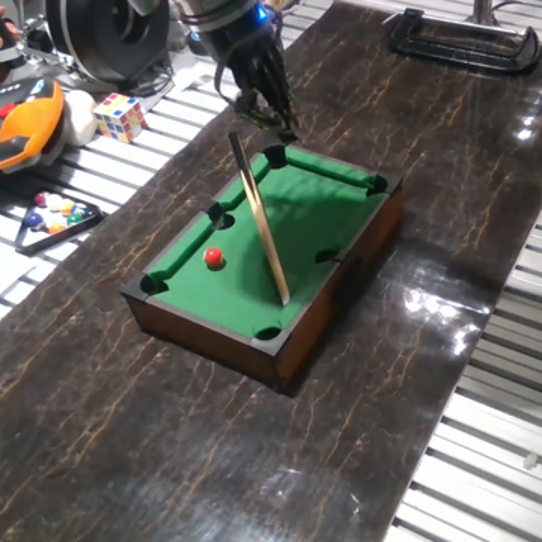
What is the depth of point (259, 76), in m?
0.759
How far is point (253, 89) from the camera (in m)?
0.753
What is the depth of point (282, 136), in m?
0.827
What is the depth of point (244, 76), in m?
0.738
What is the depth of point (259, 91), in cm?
76.3
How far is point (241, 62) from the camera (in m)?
0.727
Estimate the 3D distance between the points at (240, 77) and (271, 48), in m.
0.089
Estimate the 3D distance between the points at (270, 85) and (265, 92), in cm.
1.0
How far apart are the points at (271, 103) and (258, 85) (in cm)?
3.4
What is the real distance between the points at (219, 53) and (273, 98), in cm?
8.2
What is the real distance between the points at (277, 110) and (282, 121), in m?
0.022
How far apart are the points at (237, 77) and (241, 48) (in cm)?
3.5
